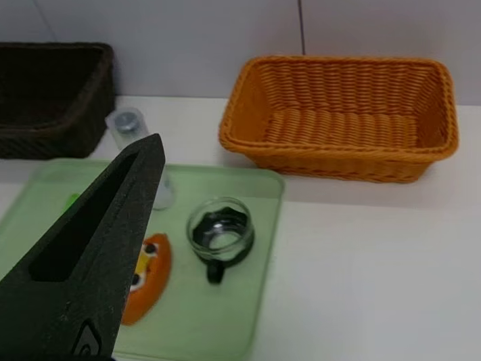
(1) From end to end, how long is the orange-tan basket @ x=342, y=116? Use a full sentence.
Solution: The maximum extent of the orange-tan basket @ x=342, y=116 is roughly 11.5in.
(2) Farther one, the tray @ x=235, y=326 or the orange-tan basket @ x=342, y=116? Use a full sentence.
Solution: Comparing the orange-tan basket @ x=342, y=116 and the tray @ x=235, y=326, the more distant object is the orange-tan basket.
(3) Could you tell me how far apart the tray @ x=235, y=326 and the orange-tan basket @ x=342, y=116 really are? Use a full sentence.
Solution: The straight-line distance between the tray @ x=235, y=326 and the orange-tan basket @ x=342, y=116 is 13.7in.
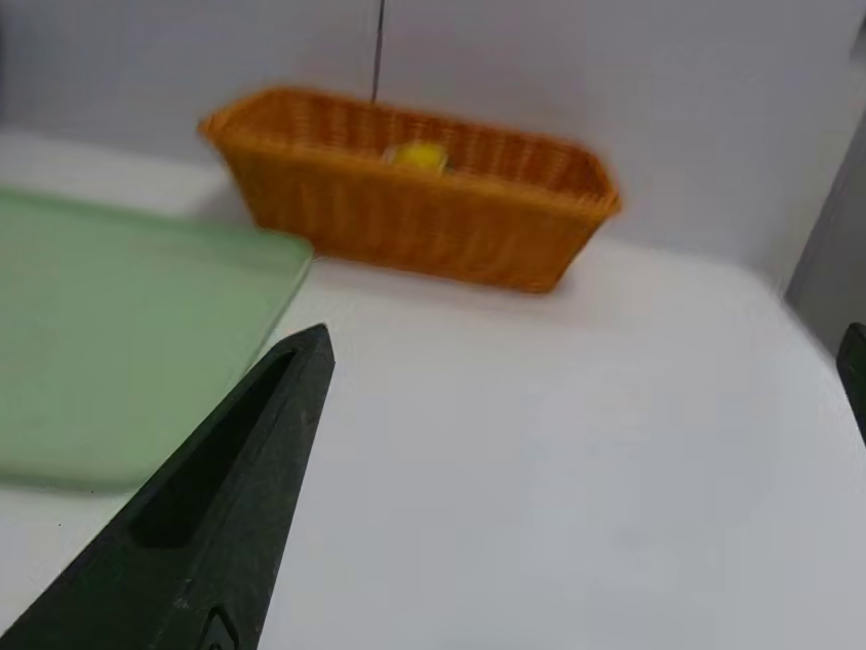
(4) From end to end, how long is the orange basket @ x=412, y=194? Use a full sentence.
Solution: The maximum extent of the orange basket @ x=412, y=194 is roughly 9.9in.
